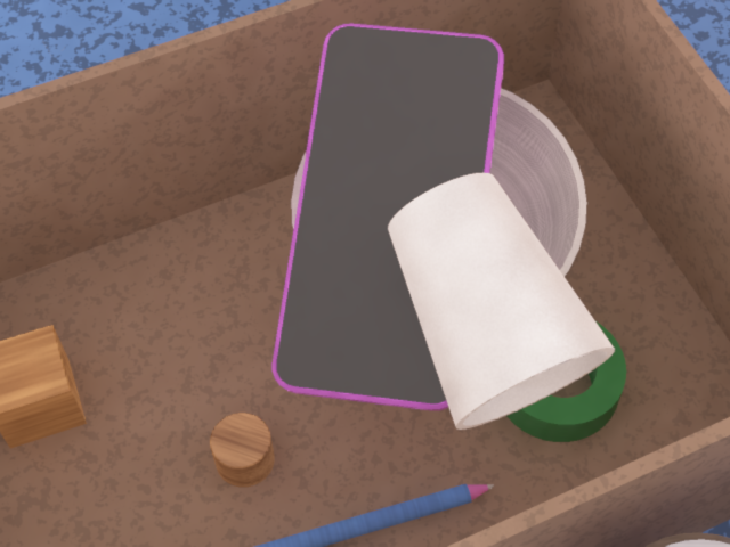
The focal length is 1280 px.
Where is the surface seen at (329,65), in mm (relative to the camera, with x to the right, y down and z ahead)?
(-15, -87, 536)

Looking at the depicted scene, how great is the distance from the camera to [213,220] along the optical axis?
646 mm

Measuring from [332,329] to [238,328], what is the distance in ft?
0.370

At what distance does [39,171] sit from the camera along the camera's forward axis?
0.576 metres

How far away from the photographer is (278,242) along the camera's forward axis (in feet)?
2.096

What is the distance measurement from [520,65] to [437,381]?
234 millimetres

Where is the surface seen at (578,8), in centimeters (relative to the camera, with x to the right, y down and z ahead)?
(10.5, -13.0, 62.5)

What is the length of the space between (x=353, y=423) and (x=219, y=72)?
0.558 feet

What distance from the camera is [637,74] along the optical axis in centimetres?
59.3

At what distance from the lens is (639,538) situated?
51.7cm

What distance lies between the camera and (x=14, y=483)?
573 mm

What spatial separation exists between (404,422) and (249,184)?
0.499 feet

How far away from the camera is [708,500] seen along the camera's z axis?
0.517 metres

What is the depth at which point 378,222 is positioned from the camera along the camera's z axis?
51.8 cm

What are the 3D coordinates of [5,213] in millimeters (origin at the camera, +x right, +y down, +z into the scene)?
(-164, -27, 589)

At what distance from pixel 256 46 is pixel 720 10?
0.969 feet

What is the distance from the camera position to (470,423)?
48.3cm
